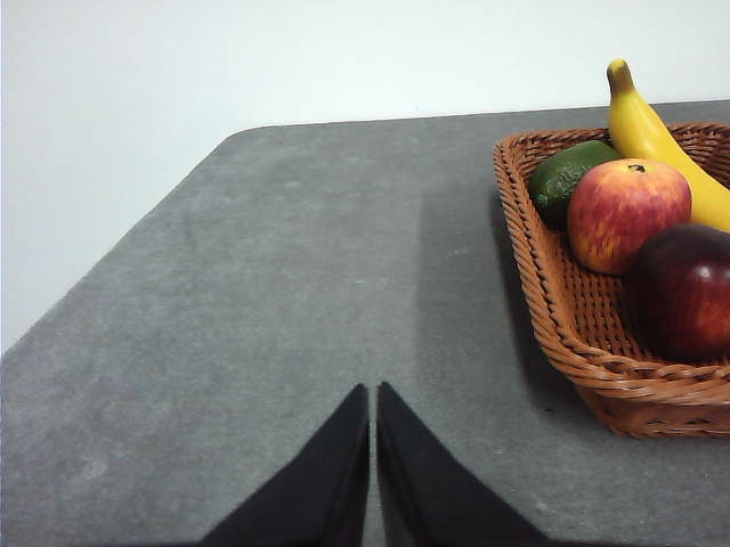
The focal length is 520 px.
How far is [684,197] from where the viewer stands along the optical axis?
0.307 meters

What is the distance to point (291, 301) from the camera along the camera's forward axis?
14.34 inches

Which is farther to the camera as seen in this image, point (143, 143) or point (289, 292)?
point (143, 143)

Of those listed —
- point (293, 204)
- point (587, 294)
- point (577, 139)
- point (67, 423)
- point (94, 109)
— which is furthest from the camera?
point (94, 109)

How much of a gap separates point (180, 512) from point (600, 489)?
0.185m

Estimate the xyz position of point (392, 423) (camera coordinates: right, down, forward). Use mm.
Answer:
(4, 29, 100)

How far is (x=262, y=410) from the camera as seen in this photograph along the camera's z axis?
280 millimetres

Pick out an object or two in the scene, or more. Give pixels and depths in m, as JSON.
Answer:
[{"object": "wicker basket", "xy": [548, 284], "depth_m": 0.252}, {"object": "red-orange fruit", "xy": [629, 210], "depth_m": 0.303}, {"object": "plum", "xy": [684, 291], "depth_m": 0.246}]

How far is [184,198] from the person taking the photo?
1.771 ft

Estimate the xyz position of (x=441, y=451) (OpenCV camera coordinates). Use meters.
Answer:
(0.012, 0.031, 0.090)

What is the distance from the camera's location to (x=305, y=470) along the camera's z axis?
0.084m

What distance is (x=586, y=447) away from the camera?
244mm

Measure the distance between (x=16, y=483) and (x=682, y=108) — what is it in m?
0.752

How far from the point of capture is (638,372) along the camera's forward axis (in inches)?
7.96

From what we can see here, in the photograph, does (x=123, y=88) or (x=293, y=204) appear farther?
(x=123, y=88)

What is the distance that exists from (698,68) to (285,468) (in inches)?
30.19

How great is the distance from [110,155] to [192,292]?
0.497m

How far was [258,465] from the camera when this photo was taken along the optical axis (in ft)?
0.821
